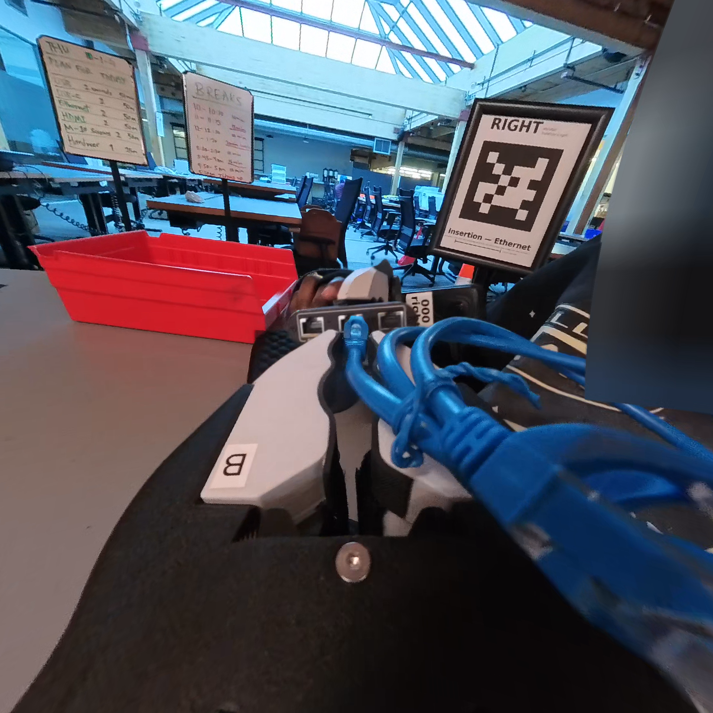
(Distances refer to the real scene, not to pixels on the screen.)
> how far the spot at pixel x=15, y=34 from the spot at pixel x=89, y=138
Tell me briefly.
Around 5.973 m, point to point.
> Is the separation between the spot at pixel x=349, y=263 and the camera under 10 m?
Yes.
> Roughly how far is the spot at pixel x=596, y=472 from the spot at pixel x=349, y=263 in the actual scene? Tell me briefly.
Somewhere around 4.131 m.
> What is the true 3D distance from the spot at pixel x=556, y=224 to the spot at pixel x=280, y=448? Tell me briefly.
Roughly 0.734 m.
